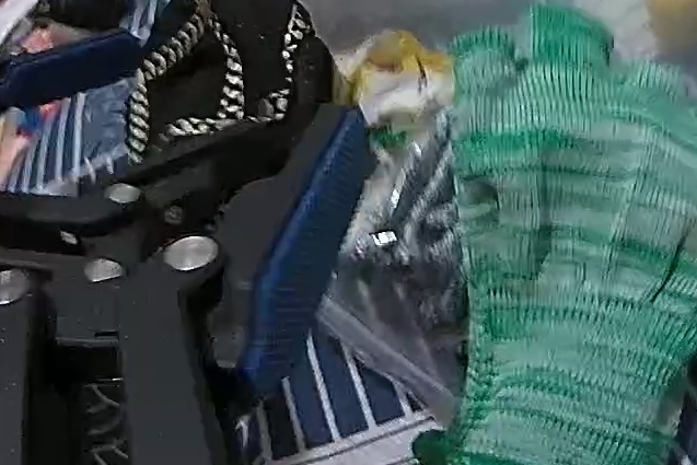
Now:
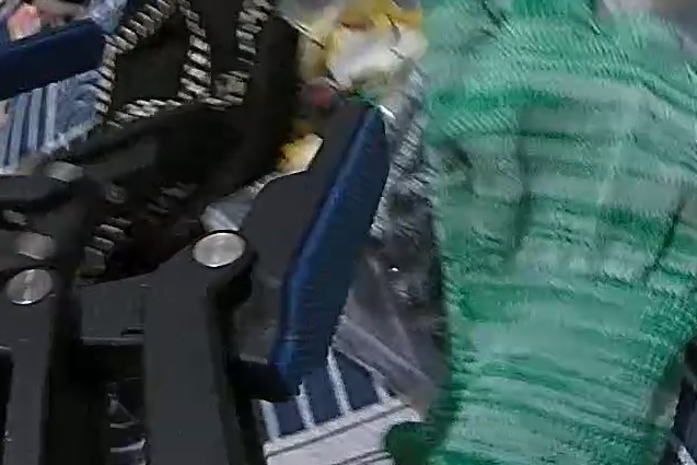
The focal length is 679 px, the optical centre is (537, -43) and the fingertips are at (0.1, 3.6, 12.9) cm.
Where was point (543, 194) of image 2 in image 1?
[561, 224]
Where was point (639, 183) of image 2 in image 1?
[648, 214]
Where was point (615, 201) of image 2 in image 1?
[626, 231]
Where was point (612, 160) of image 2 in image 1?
[623, 193]
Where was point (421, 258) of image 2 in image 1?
[448, 282]
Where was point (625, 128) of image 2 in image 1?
[636, 165]
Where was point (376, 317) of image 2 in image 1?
[402, 335]
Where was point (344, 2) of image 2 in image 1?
[373, 45]
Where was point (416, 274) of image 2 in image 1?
[443, 296]
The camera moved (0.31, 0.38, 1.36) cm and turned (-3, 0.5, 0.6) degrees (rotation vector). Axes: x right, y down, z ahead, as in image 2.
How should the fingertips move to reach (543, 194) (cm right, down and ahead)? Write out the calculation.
In image 1: (561, 224)
Lens distortion: too large to triangulate
Estimated depth ≈ 11.4 cm
Right of the camera ≈ 0.1 cm
Down from the camera ≈ 4.2 cm
Offset = (right, down, depth) − fingertips = (0.1, 4.2, 11.4) − (0.1, 3.6, 12.9) = (0.0, 0.6, -1.5) cm
Between the fingers? yes
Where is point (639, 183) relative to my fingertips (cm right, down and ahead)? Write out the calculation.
In image 1: (648, 214)
Lens distortion: too large to triangulate
Estimated depth ≈ 11.8 cm
Right of the camera ≈ 1.9 cm
Down from the camera ≈ 4.1 cm
Offset = (right, down, depth) − fingertips = (1.9, 4.1, 11.8) − (0.1, 3.6, 12.9) = (1.8, 0.5, -1.1) cm
Between the fingers? yes
